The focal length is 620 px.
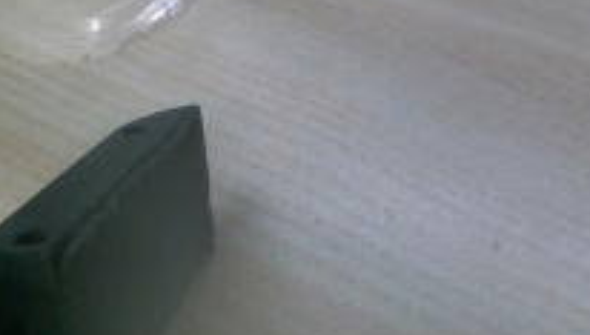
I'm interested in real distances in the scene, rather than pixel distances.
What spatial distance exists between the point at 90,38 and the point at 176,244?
0.06m

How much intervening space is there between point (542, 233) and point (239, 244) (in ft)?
0.17

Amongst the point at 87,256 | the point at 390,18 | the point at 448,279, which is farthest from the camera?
the point at 390,18

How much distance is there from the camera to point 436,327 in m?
0.10

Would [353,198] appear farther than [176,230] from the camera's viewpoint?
Yes

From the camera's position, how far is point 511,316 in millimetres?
99

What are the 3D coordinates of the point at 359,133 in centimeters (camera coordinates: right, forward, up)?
(1.2, 11.5, 0.6)

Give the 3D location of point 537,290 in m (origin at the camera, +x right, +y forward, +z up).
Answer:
(0.040, 0.099, -0.020)

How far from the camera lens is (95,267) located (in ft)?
0.24

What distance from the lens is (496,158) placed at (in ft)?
0.36

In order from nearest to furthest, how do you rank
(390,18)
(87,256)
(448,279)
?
(87,256), (448,279), (390,18)

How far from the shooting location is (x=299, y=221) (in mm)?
111

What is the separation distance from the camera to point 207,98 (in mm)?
126

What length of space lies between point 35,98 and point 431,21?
7.8 centimetres

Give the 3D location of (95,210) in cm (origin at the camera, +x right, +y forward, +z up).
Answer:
(-2.1, 7.2, -0.4)

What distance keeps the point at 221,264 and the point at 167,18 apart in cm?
5.3

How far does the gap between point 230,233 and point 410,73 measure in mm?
44

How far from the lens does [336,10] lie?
126 mm

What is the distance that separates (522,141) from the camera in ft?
0.36

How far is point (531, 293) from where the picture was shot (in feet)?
0.33

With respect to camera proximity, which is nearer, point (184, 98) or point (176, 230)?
point (176, 230)

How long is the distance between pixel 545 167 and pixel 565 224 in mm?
11
